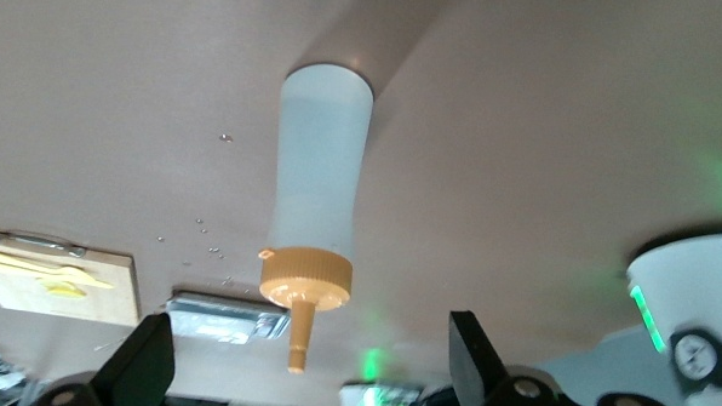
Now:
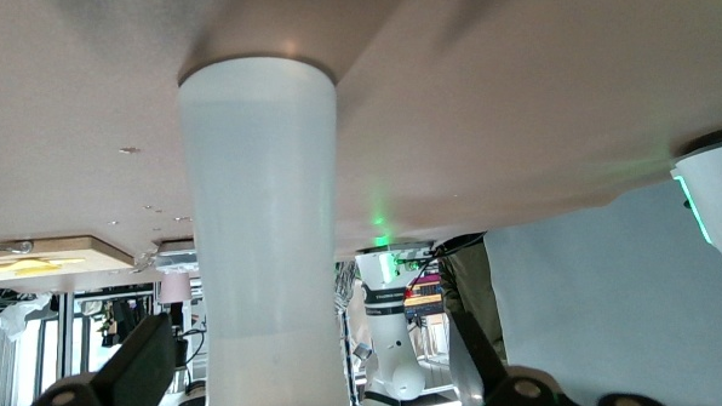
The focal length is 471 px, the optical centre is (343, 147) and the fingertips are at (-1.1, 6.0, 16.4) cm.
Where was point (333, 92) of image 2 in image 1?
[372, 106]
